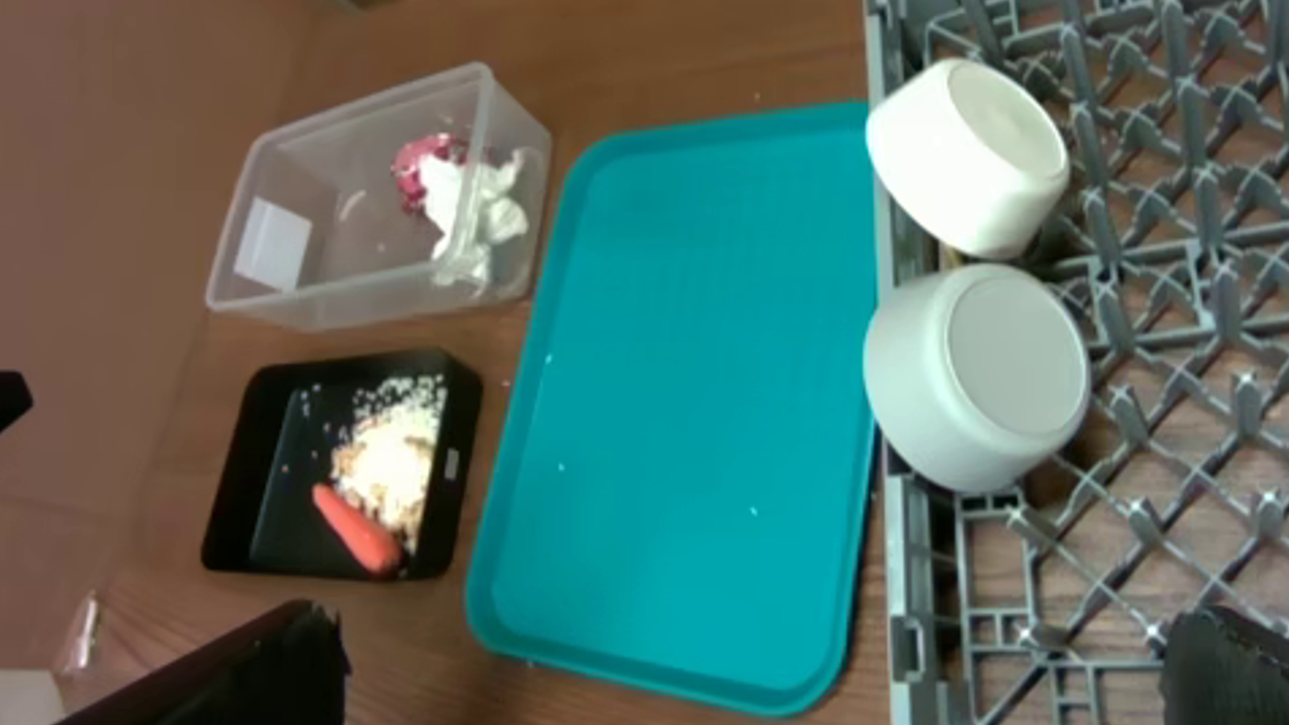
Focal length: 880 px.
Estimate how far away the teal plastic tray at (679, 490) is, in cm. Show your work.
Actual size ≈ 41.3 cm
Edges: (647, 687), (727, 119)
Apparent size = √((727 − 647)² + (687 − 119)²) = 574 px
Depth = focal length × actual size ÷ apparent size = 880 × 41.3 ÷ 574 = 63.3 cm
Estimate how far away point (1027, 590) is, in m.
0.47
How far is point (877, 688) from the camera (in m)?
0.50
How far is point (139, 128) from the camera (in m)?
0.91
